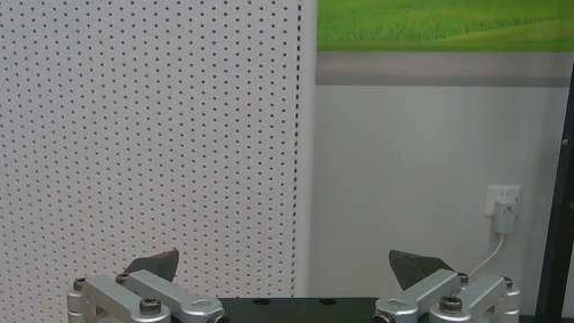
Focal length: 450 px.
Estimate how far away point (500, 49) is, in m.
1.101
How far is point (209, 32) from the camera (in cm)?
64.6
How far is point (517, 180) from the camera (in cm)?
116.4
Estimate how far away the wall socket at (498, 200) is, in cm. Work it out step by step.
Real span ≈ 7.9 cm
Edge pixels: (486, 200), (518, 200)
Span in the image = 518 - 486 = 32 px
Depth = focal length · real span / span in the image = 450 · 7.9 / 32 = 111.1 cm
